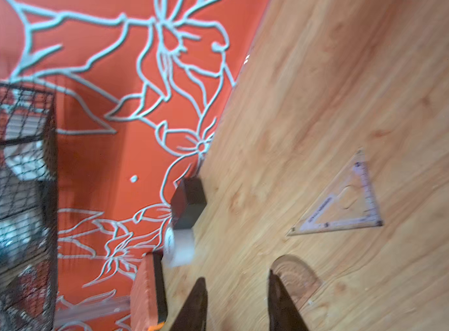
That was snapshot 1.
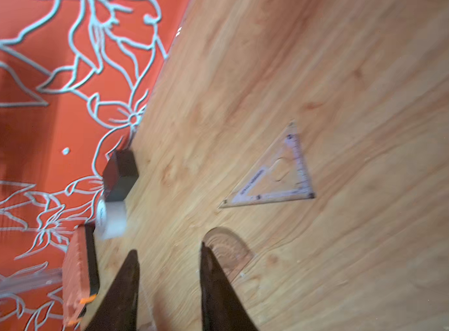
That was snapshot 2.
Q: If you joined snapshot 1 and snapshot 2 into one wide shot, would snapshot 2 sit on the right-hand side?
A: Yes
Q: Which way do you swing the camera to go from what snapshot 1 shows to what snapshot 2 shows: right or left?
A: Right
